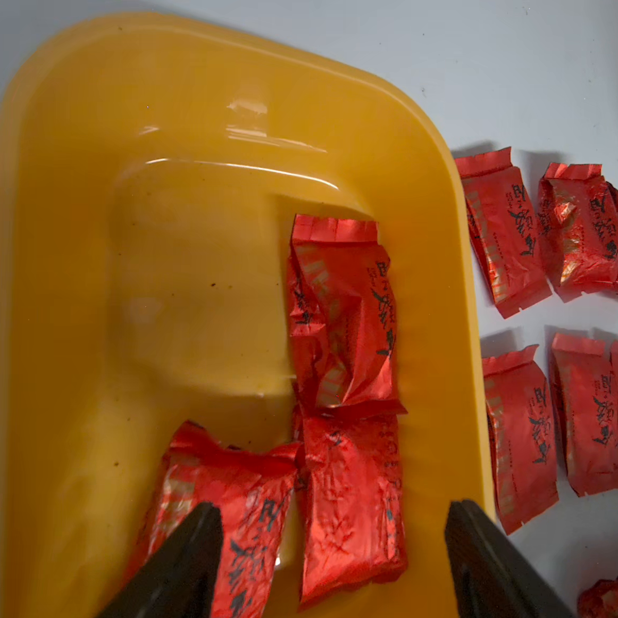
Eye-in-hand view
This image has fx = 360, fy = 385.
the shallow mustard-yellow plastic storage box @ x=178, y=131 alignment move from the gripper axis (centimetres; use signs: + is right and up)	[-7, 8]
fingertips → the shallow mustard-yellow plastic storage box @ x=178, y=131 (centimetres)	16
